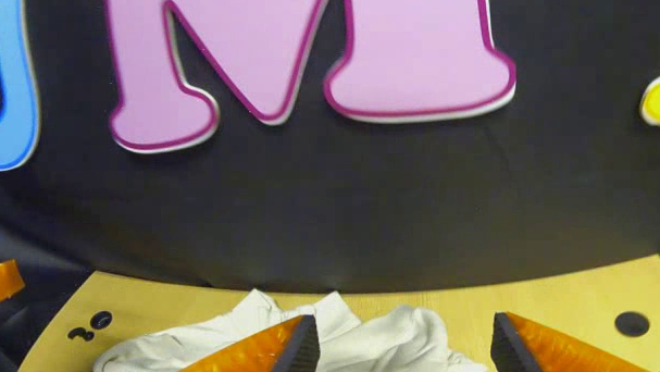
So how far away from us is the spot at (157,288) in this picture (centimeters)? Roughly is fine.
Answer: The depth is 57 cm.
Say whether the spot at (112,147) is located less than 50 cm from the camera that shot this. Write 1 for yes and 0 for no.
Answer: 1
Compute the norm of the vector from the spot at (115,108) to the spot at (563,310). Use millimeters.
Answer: Somewhere around 614 mm.
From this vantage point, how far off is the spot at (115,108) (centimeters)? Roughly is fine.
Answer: Maybe 29 cm.
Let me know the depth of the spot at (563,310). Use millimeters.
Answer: Roughly 377 mm from the viewpoint.
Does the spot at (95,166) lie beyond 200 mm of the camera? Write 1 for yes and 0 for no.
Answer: 1
